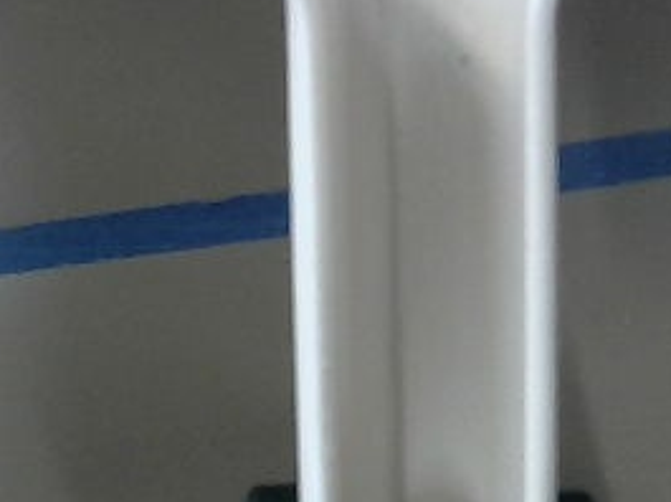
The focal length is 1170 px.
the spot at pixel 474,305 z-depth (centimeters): 15.6
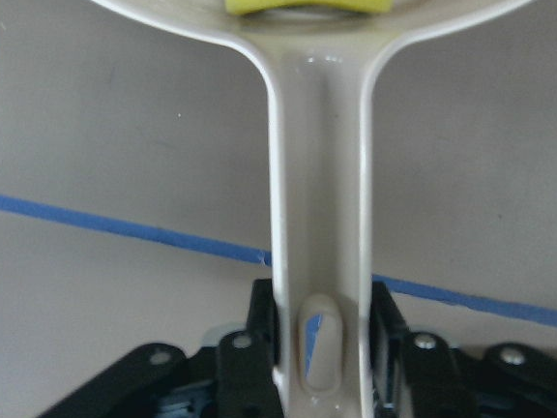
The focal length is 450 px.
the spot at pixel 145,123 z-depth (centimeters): 30.9
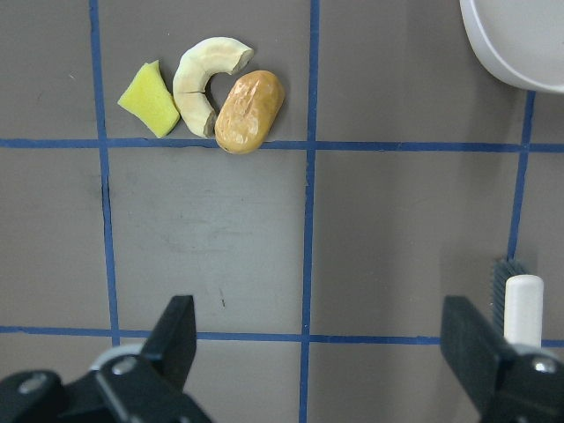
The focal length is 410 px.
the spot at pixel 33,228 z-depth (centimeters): 48.5
